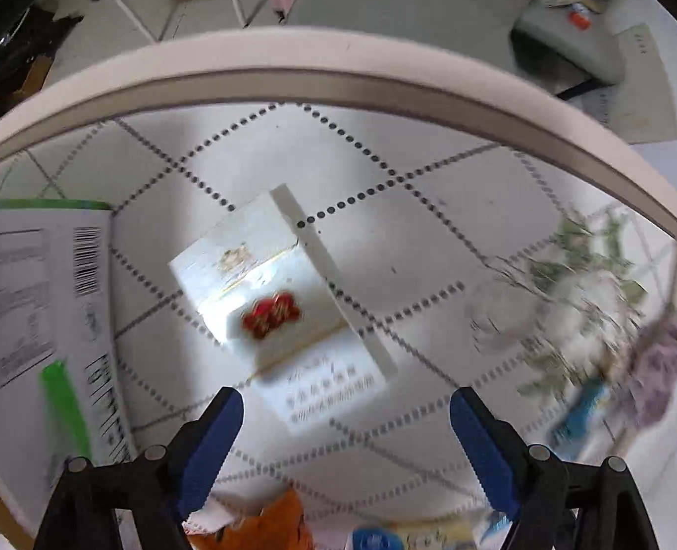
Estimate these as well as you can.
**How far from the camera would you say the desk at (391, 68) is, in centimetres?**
About 10.8 centimetres.

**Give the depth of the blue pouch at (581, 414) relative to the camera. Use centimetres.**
About 13.9 centimetres.

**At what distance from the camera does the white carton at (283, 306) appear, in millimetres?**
About 122 millimetres.

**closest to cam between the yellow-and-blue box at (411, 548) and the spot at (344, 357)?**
The spot at (344, 357).

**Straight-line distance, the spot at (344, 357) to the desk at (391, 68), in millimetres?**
About 128 millimetres.

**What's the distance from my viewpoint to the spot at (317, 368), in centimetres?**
About 12.7 centimetres.

